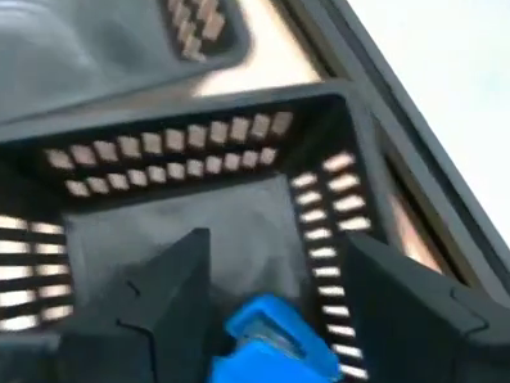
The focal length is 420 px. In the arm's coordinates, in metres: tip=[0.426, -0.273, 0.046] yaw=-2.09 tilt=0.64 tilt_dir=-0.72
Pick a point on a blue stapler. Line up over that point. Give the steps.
Blue stapler: at (269, 341)
Spot straight below the gripper: (247, 262)
Gap right in the image ≈ 0.003 m
Gap up in the image ≈ -0.026 m
Image right, in the arm's axes = (cos(yaw), sin(yaw)) = (cos(-2.09), sin(-2.09)) = (-0.496, -0.868)
Image up, in the arm's axes = (-sin(yaw), cos(yaw)) = (0.868, -0.496)
Move = gap right * image right + gap up * image up = 0.003 * (-0.496, -0.868) + (-0.026) * (0.868, -0.496) = (-0.024, 0.010) m
New position = tip + move = (0.426, -0.273) + (-0.024, 0.010) = (0.402, -0.263) m
Distance to move = sqrt((-0.024)^2 + 0.010^2) = 0.026 m
Lined up to begin with (within 0.02 m)? 0.026 >= 0.02, so no
